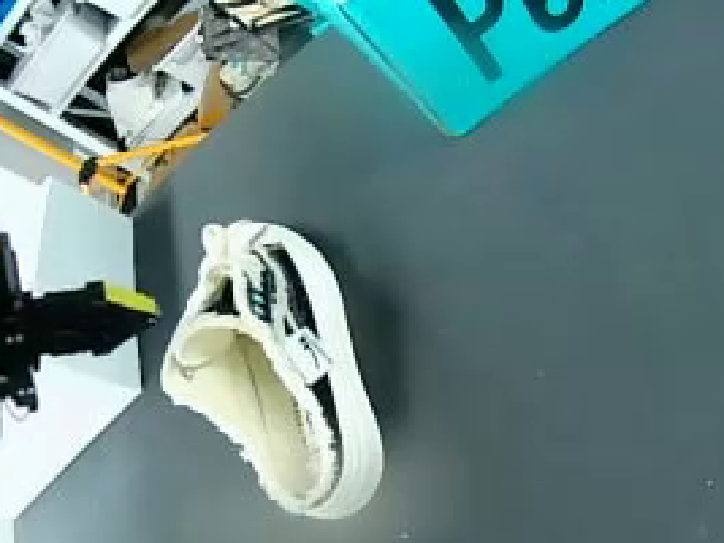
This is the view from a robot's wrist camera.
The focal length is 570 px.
From the camera's viewpoint, the closer of the surface at (451, 465) and the surface at (74, 522) is the surface at (451, 465).
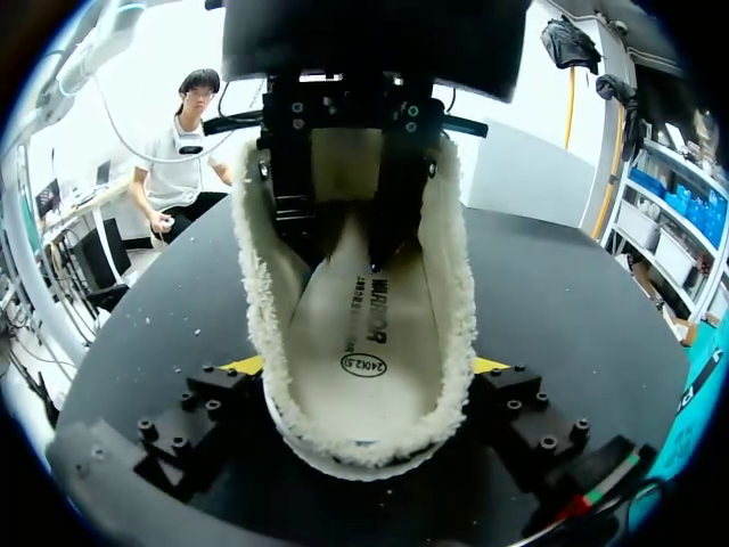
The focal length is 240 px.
From the camera's viewpoint, the closer of the surface at (263, 292) and the surface at (538, 247) is the surface at (263, 292).
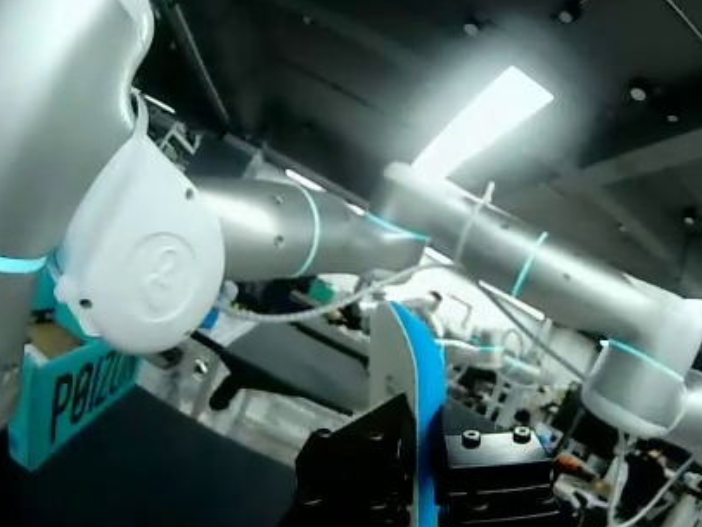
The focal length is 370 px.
From the camera's viewpoint, the closer of the surface at (241, 83) and the surface at (216, 52) is the surface at (216, 52).
